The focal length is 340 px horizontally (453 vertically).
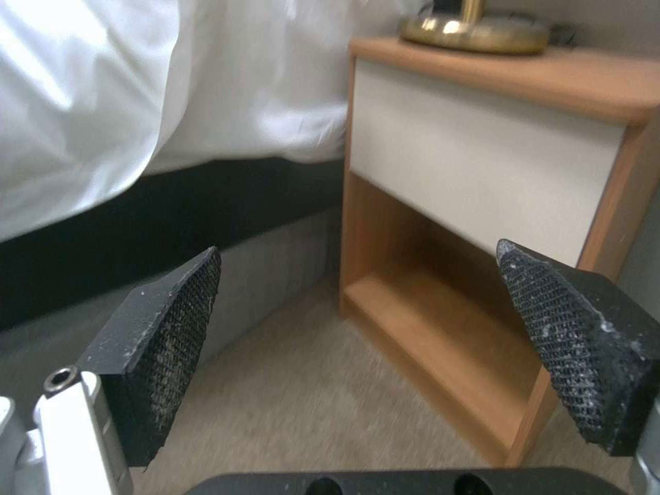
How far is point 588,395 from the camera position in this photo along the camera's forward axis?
8.0 cm

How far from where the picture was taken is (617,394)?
73 mm

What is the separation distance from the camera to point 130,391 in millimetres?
71

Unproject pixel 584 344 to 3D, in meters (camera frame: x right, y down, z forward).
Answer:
(0.062, 0.018, 0.081)

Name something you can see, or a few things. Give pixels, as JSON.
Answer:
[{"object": "nightstand", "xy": [481, 171]}]

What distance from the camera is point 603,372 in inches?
2.99

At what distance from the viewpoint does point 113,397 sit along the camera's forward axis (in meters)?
0.071

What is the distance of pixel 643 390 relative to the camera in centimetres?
7.0

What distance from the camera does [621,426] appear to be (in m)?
0.073

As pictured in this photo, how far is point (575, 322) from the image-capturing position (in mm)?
84
